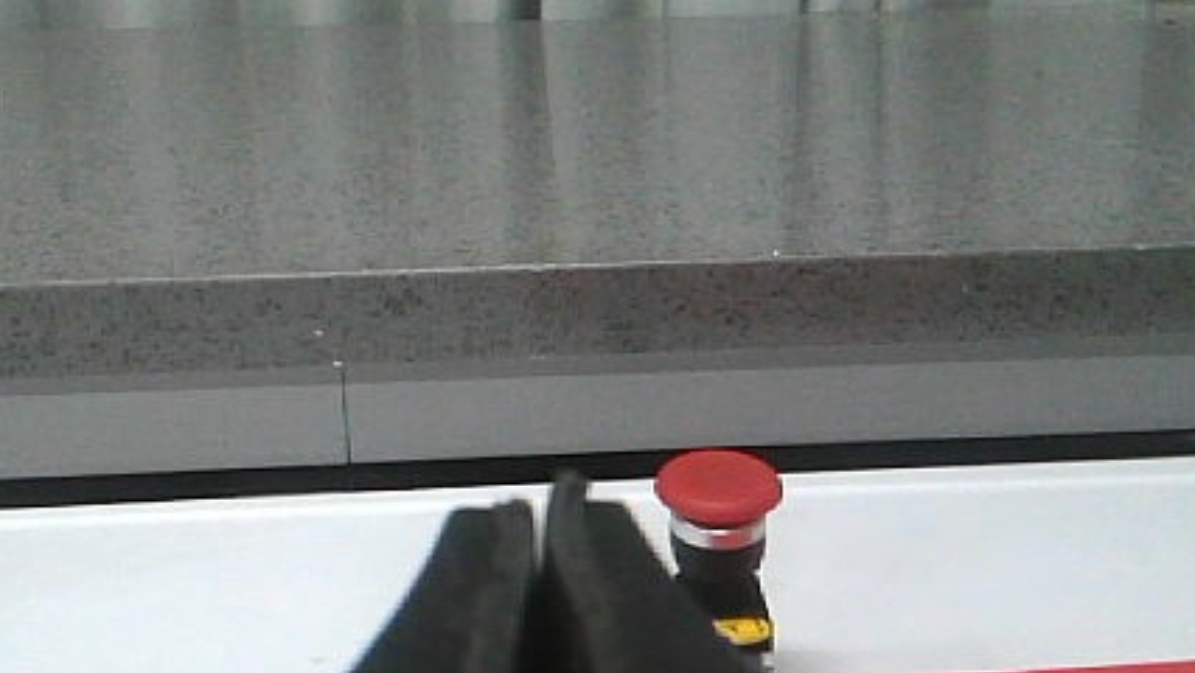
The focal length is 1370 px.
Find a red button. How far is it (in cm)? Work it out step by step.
Location: (722, 489)
Endpoints: (657, 487), (781, 487)
Apparent span = 781 − 657 = 124 px
Physical span ≈ 3.7 cm
Distance = focal length × physical span ÷ apparent span = 1370 × 3.7 ÷ 124 = 40.9 cm
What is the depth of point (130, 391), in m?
0.560
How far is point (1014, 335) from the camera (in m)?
0.568
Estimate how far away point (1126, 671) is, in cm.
39.9
